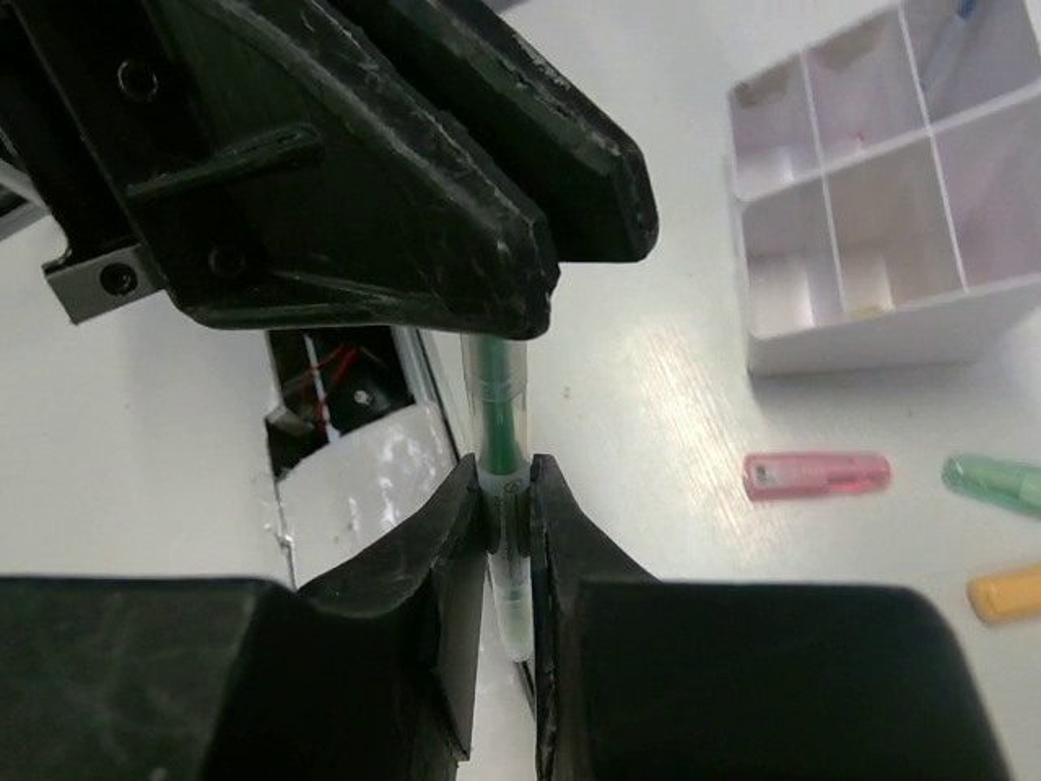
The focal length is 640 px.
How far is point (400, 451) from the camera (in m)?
0.480
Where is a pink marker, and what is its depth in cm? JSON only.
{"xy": [817, 472], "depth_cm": 39.4}
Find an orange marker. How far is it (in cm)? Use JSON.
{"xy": [1009, 591], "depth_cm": 34.1}
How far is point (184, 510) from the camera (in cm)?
52.6
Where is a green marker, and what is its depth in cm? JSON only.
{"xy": [996, 479], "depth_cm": 36.7}
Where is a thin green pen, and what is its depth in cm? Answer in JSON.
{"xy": [500, 415], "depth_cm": 11.3}
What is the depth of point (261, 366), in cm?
55.4
